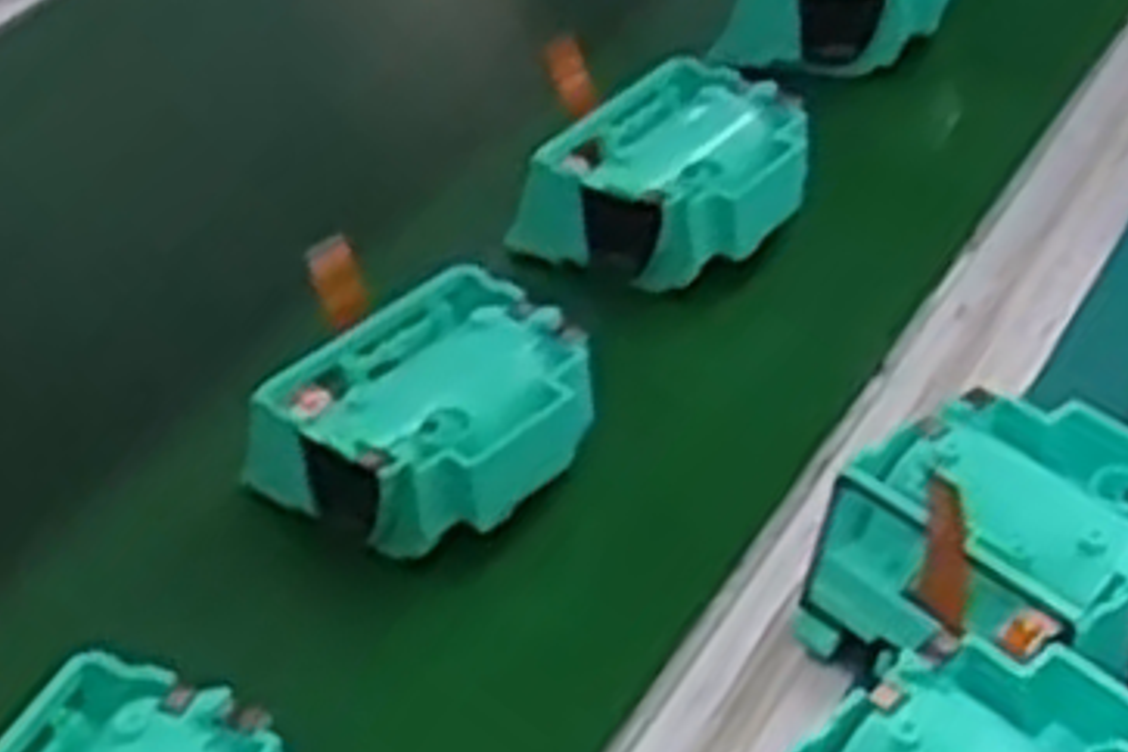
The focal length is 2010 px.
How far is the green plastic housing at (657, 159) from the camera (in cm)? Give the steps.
Endpoints: (525, 174), (808, 172)
Physical size ≈ 8.7 cm
Apparent size = √((808 - 525)² + (174 - 172)²) = 283 px
Distance = focal length × physical size / apparent size = 2010 × 8.7 / 283 = 61.8 cm
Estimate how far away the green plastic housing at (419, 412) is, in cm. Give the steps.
Endpoints: (286, 509), (578, 325)
Physical size ≈ 9.0 cm
Apparent size = √((578 - 286)² + (509 - 325)²) = 345 px
Distance = focal length × physical size / apparent size = 2010 × 9.0 / 345 = 52.4 cm
